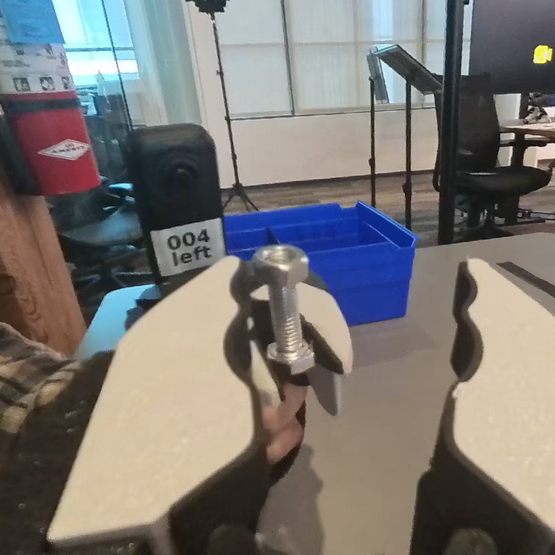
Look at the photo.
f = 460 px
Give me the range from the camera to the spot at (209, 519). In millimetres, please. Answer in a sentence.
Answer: The z-distance from the camera to the spot at (209, 519) is 67 millimetres.
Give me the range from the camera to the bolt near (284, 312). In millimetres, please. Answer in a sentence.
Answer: The z-distance from the camera to the bolt near (284, 312) is 156 millimetres.
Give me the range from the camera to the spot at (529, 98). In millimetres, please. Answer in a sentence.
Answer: The z-distance from the camera to the spot at (529, 98) is 3965 millimetres.
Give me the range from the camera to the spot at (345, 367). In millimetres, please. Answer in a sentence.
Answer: The z-distance from the camera to the spot at (345, 367) is 158 millimetres.
